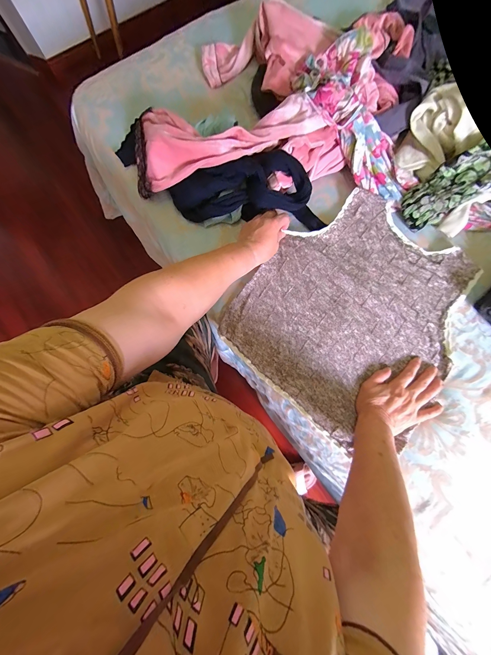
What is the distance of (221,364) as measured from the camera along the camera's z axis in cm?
108.6

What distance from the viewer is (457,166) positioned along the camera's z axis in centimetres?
50.6

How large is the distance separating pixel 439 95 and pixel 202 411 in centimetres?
76.2

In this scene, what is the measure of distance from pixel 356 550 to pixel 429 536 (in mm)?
284

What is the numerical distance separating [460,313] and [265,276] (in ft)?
1.316

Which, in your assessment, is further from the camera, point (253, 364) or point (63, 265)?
point (63, 265)

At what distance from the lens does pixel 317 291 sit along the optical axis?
20.50 inches

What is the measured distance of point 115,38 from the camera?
136.8 cm

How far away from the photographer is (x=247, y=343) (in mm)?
532

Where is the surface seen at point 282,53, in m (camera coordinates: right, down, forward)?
(0.083, -0.605, 0.559)

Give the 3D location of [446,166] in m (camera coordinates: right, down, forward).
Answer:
(0.407, -0.326, 0.514)

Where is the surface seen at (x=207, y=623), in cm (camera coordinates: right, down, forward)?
(-2.4, 18.3, 15.7)

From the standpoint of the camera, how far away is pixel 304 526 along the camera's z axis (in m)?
0.263

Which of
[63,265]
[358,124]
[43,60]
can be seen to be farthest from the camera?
[63,265]

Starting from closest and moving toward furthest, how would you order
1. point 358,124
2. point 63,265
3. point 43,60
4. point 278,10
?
point 358,124 → point 278,10 → point 43,60 → point 63,265

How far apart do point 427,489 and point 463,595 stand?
0.597 ft

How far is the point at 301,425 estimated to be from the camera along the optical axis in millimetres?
521

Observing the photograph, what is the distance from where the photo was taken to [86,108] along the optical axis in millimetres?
661

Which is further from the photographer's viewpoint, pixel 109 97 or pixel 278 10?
pixel 109 97

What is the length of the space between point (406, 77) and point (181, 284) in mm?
721

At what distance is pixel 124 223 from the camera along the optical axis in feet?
3.846

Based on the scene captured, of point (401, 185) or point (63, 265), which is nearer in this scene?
point (401, 185)

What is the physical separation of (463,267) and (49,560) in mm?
723
